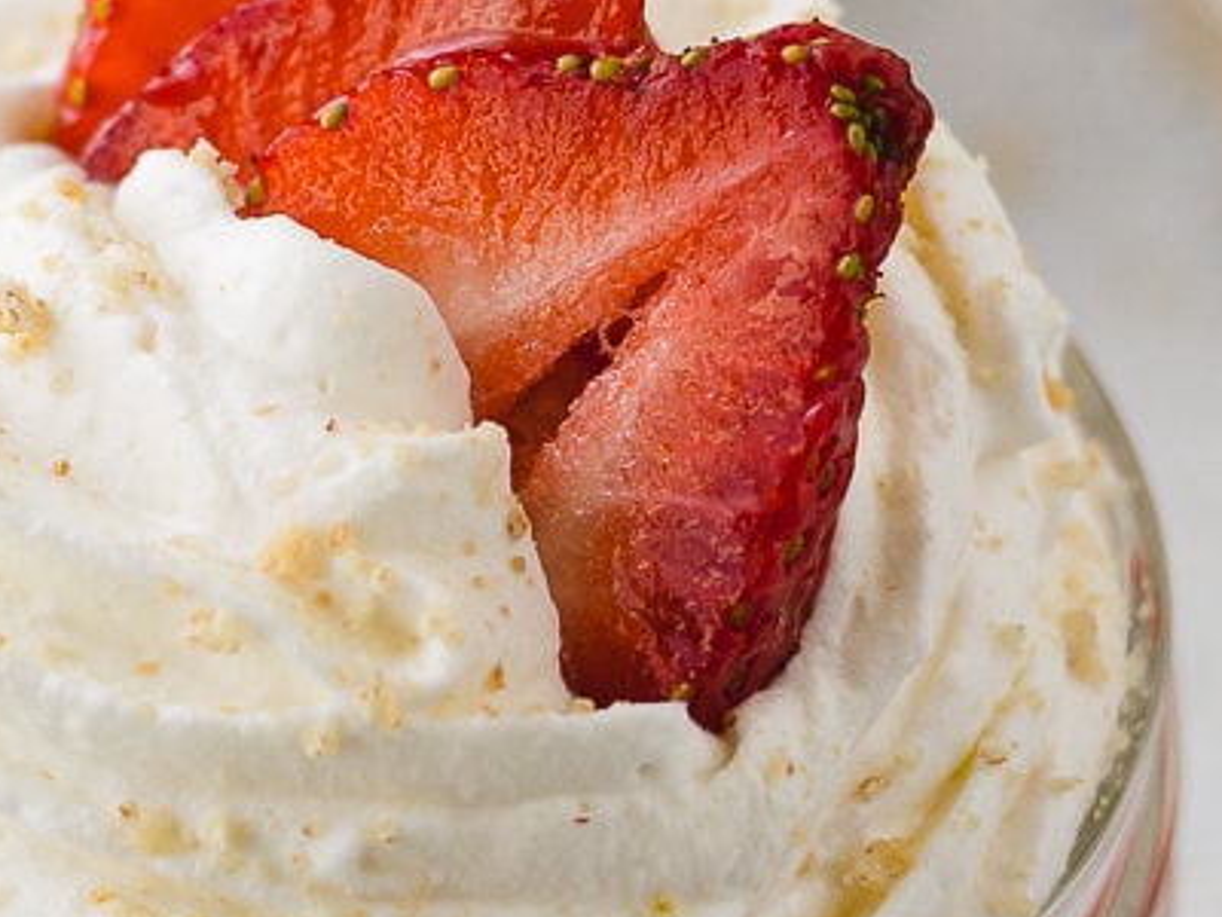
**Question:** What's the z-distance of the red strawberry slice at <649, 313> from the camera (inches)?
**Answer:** Close to 14.8 in.

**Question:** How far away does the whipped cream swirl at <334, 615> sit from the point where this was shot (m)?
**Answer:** Maybe 0.373 m.

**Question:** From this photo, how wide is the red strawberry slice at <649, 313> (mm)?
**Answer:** Best guess: 20 mm.

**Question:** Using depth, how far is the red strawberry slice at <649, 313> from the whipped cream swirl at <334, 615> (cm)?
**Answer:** They're about 2.0 cm apart.

